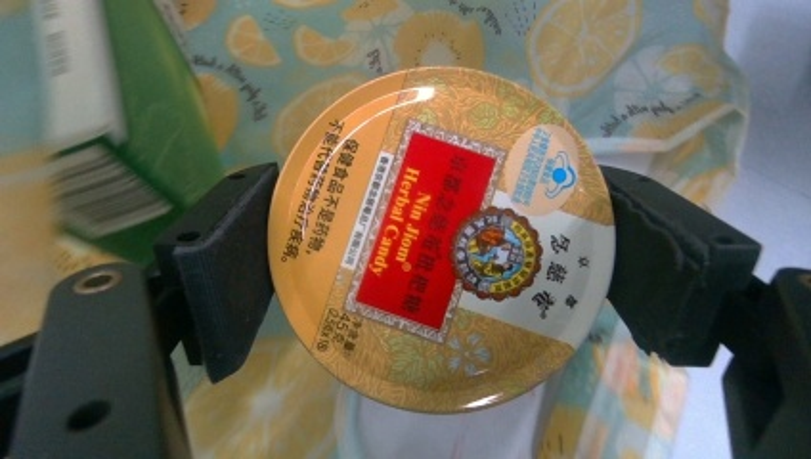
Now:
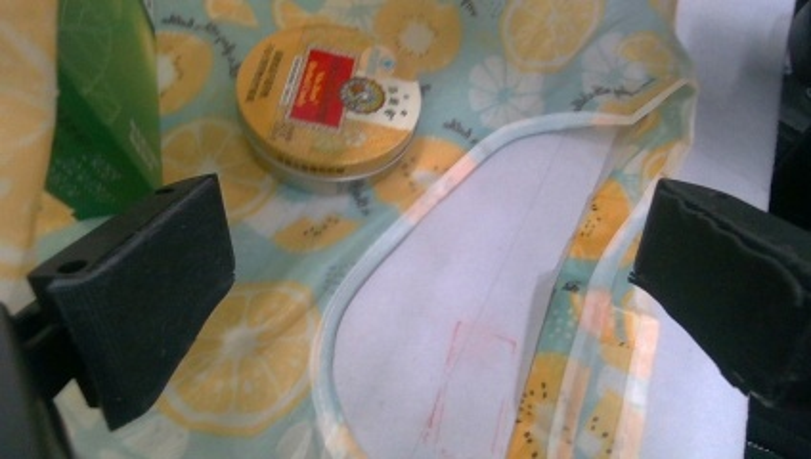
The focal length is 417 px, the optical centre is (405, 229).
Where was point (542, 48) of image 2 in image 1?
[571, 68]
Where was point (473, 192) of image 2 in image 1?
hidden
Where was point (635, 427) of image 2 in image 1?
out of view
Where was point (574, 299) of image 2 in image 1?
[597, 352]
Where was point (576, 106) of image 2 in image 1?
[606, 130]
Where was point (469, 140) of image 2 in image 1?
hidden
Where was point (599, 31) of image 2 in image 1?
[636, 46]
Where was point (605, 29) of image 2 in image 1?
[643, 44]
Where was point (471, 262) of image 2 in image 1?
hidden
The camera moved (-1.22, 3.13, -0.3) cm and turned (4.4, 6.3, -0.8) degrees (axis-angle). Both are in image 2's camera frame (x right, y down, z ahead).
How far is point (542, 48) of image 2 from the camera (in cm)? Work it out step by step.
Match in image 1: (571, 68)
Lens distortion: small
With the camera's turn undone = (571, 68) rotated by (-4.4, -6.3, 0.8) degrees = (518, 111)
Disparity in y = 111 − 48 = 63 px
Pixels from centre = 111 − 229 = -118 px
Depth = (focal length × move down − pixels from centre × move ahead) ÷ disparity = (417 × 3.13 − (-118) × (-0.3)) ÷ 63 = (1305.21 − 35.4) ÷ 63 = 1269.81 ÷ 63 = 20.2 cm
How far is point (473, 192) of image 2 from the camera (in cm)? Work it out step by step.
Match in image 1: hidden, so can't triangulate
Estimated depth ≈ 17.9 cm
